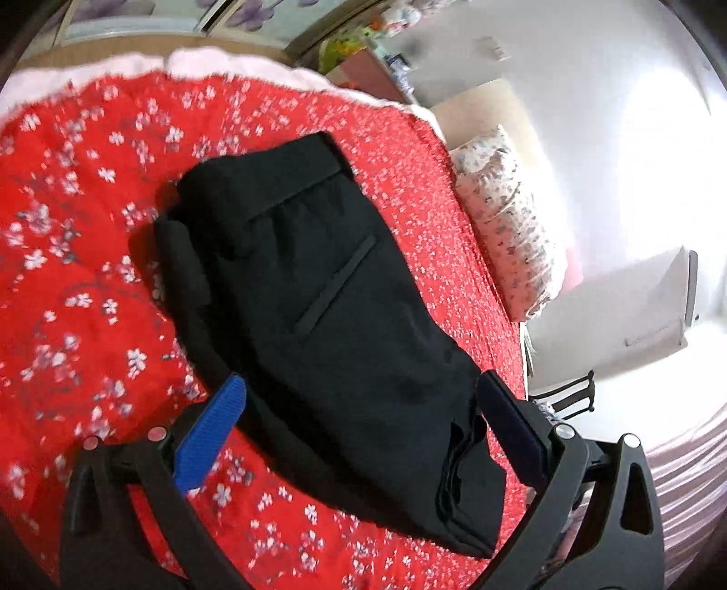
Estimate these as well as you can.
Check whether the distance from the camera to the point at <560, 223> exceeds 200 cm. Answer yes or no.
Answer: no
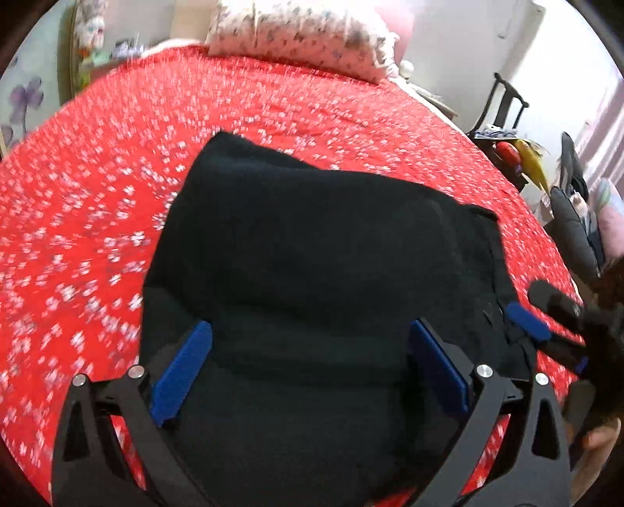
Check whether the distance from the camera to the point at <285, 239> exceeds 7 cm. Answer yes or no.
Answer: yes
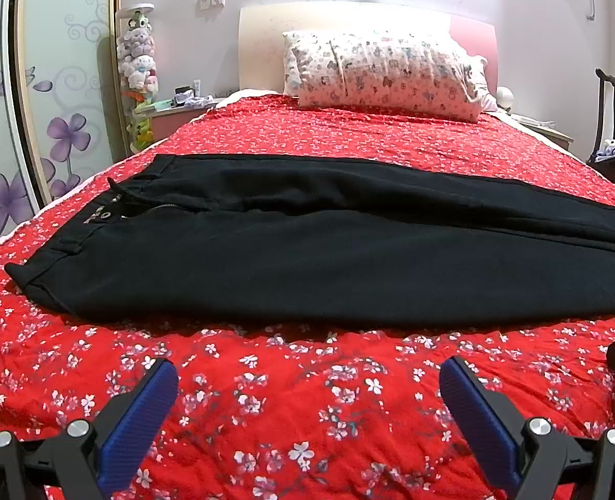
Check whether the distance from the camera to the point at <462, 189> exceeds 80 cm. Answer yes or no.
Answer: no
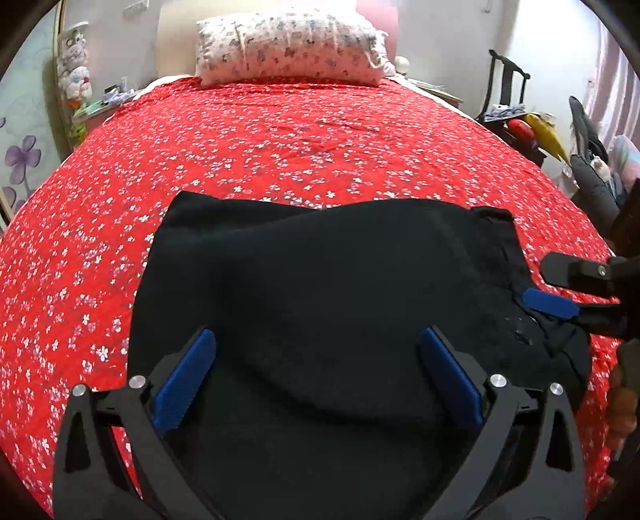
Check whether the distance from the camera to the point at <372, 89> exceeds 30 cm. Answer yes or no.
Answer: yes
